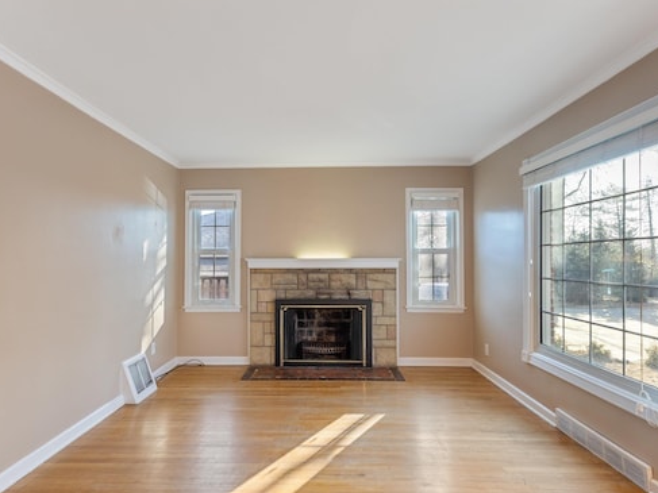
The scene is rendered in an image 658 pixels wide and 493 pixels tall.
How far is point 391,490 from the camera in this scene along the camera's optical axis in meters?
2.19

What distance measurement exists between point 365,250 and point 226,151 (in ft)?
6.92

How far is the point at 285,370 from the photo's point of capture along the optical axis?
4451mm

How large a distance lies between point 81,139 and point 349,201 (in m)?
3.01

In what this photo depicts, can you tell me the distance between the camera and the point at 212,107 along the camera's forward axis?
298 cm

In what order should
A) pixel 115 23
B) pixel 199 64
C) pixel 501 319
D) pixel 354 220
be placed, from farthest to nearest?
pixel 354 220 > pixel 501 319 > pixel 199 64 > pixel 115 23

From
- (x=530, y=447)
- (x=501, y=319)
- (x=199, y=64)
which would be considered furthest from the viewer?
(x=501, y=319)

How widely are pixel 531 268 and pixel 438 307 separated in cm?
156

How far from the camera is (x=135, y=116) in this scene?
3.19 meters

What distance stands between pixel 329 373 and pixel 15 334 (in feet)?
10.2

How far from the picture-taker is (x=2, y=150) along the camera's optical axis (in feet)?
6.91

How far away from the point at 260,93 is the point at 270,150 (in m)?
1.50

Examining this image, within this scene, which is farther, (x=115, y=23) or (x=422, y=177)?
(x=422, y=177)

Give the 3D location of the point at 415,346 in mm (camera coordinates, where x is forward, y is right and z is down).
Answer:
(4816, 1098, 1290)

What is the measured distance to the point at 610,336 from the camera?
2.61m

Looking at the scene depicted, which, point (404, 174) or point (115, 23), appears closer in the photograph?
point (115, 23)

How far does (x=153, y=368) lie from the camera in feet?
13.3

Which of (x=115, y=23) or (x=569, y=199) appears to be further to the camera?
(x=569, y=199)

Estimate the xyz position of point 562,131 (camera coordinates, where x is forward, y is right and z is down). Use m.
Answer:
(3.05, 1.83, -0.90)

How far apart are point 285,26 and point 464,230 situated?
143 inches

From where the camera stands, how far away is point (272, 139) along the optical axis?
3.84m

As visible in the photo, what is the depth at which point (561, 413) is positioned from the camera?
118 inches

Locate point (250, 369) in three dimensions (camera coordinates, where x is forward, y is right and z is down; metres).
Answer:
(4.51, -0.98, 1.53)
